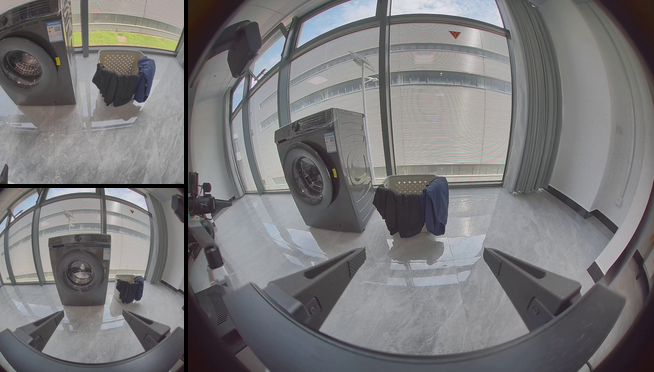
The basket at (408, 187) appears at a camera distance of 38.7 inches.
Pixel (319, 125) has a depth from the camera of 20.5 inches.
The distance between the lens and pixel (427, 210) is 28.5 inches.
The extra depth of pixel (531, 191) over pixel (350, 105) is 8.9 inches.
